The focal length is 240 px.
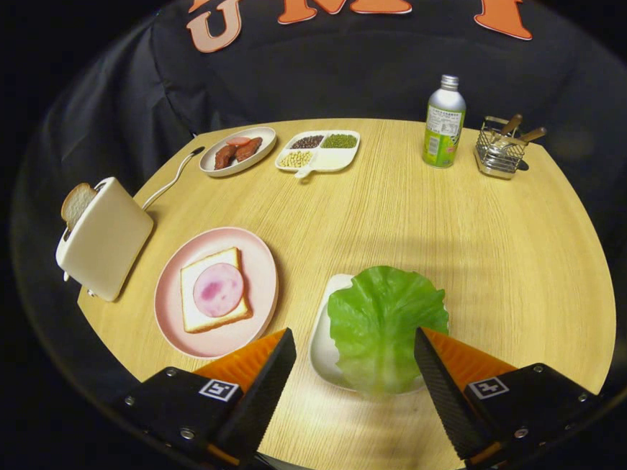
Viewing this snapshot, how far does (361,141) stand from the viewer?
18.83 inches

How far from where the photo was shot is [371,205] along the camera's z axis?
34.7cm

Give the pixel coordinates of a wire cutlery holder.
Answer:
(502, 147)

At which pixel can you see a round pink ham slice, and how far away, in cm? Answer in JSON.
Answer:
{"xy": [219, 290], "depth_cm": 27.6}

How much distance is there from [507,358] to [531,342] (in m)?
0.042

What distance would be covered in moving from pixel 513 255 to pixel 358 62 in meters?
0.642

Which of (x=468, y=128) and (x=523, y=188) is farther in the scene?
(x=468, y=128)

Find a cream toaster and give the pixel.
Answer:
(105, 239)

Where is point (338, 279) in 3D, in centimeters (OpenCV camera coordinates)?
(2.9, 6.1, 27.6)

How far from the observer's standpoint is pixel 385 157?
0.421 m

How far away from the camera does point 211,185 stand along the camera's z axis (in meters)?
0.493

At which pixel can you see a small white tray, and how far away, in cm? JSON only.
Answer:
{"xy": [323, 337], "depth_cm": 23.0}

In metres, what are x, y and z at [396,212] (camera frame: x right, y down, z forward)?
(0.120, -0.038, 0.328)

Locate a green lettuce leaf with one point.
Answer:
(384, 327)

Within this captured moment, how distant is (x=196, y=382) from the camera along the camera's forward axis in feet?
0.232

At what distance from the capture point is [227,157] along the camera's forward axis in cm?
51.3

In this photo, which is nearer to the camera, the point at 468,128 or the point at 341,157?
the point at 341,157

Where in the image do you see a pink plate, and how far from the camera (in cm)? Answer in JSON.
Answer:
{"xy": [256, 258], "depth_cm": 30.9}

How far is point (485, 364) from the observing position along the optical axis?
0.072 m

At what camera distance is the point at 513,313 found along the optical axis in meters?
0.190

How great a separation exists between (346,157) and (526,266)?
37.1cm

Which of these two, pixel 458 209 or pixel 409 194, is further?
pixel 409 194

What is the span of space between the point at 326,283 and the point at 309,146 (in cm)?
35.0
